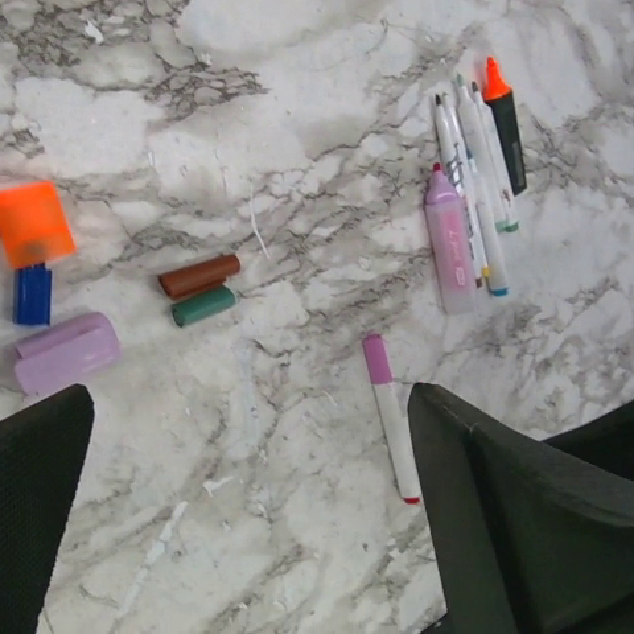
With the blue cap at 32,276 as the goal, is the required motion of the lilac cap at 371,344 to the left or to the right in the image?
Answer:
left
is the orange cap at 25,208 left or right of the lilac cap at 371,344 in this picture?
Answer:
left
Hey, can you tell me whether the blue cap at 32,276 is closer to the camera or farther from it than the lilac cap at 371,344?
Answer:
closer
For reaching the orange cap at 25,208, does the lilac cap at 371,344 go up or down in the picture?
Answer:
up
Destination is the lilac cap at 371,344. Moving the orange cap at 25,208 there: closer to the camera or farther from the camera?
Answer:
farther
